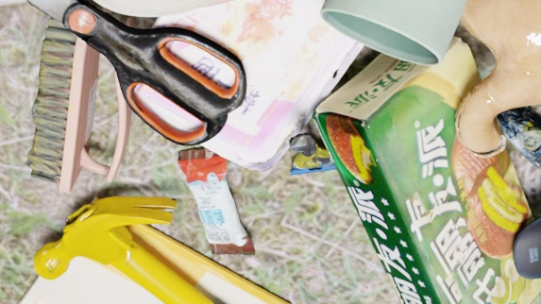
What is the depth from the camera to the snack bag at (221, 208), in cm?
72.5
